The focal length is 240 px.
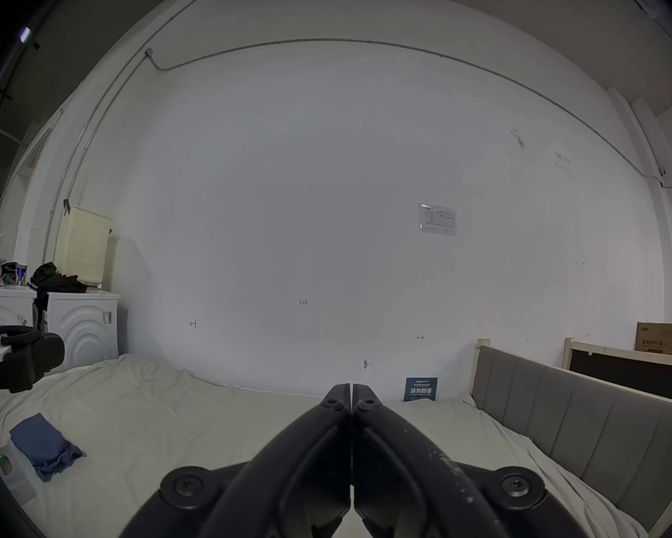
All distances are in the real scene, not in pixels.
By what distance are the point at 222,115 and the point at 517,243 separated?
2168 millimetres

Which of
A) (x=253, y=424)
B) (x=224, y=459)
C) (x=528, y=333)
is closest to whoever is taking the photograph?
(x=224, y=459)

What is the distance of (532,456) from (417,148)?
62.23 inches

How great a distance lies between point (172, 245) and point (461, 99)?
2238 mm

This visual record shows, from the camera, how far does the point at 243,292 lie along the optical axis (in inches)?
46.90

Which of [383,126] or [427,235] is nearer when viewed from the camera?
[427,235]

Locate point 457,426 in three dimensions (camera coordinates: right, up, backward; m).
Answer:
(0.474, -0.625, -0.714)

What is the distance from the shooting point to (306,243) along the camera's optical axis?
3.975ft

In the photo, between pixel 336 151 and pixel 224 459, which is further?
pixel 336 151

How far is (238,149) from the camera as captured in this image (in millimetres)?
1310

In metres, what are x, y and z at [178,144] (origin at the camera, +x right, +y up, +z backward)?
(-1.170, 0.923, -1.354)

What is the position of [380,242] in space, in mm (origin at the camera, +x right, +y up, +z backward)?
(228, 135, -1199)

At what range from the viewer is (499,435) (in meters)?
0.56

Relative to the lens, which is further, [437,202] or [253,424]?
[437,202]

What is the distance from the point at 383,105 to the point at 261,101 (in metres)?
0.84

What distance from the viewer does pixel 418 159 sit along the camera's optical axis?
125.5 centimetres

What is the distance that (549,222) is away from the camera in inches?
46.36

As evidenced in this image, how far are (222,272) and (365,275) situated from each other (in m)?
0.77

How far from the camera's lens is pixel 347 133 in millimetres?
1291

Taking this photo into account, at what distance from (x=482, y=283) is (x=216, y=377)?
5.175ft

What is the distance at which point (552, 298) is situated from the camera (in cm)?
110.8

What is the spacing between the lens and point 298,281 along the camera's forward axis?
118.7cm

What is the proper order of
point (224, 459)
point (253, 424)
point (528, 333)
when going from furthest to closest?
point (528, 333)
point (253, 424)
point (224, 459)
